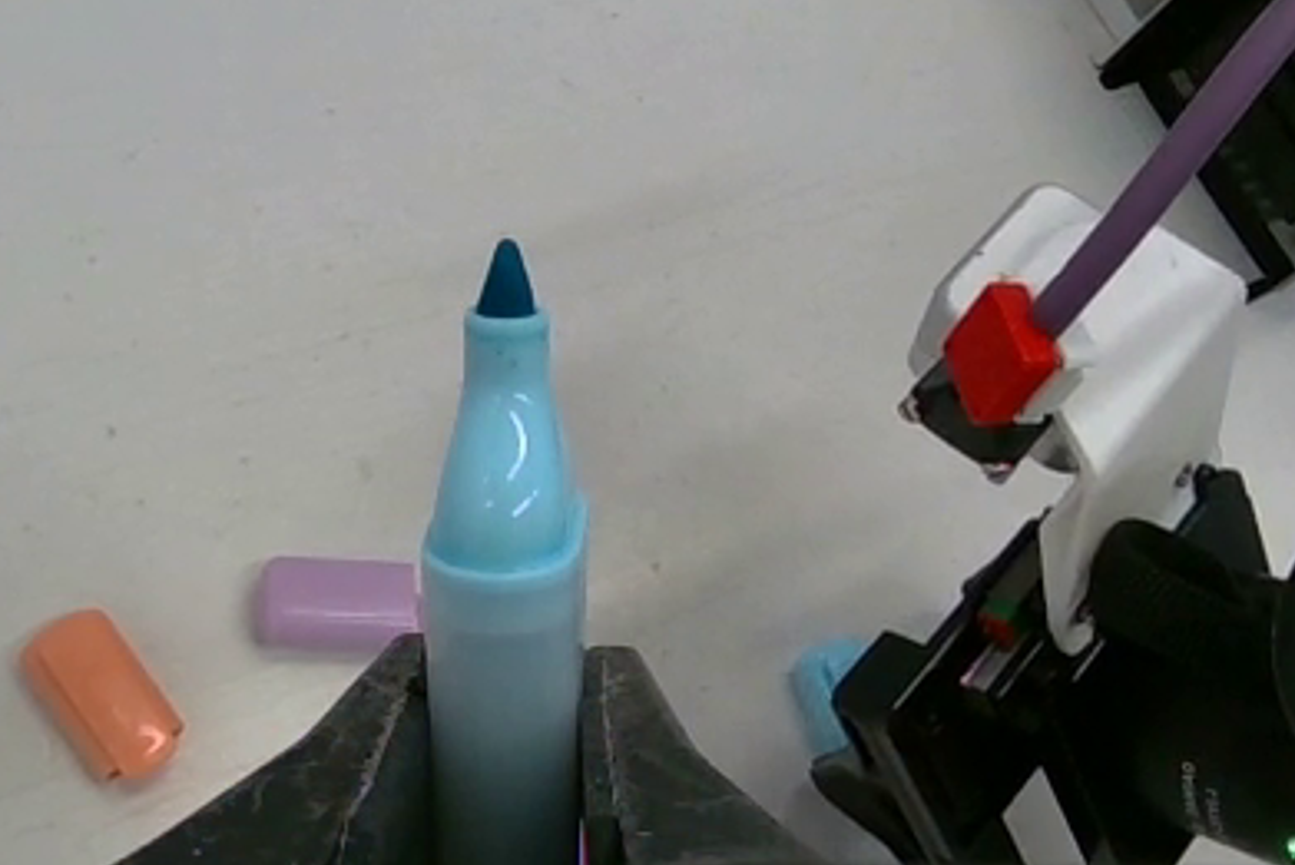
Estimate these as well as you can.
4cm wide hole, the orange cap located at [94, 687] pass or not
yes
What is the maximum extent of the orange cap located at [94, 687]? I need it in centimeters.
4.5cm
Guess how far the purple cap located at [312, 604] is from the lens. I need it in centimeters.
33.7cm
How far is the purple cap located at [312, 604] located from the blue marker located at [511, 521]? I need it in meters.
0.235m
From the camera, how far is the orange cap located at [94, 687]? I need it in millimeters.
315mm
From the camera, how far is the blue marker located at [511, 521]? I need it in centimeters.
11.1cm
